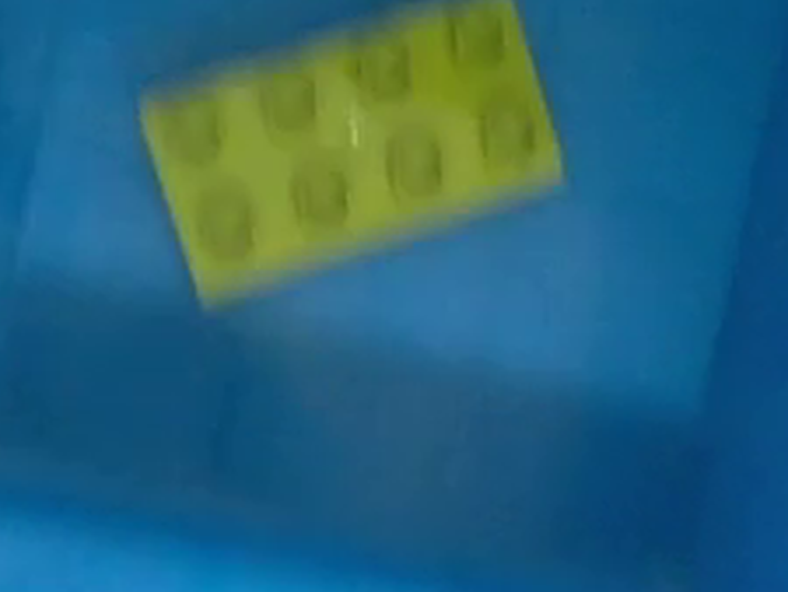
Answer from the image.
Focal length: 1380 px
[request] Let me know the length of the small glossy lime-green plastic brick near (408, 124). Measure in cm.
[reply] 6.4 cm
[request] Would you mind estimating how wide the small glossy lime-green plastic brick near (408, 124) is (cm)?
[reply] 3.4 cm
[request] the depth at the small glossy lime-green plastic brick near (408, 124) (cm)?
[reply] 22.2 cm
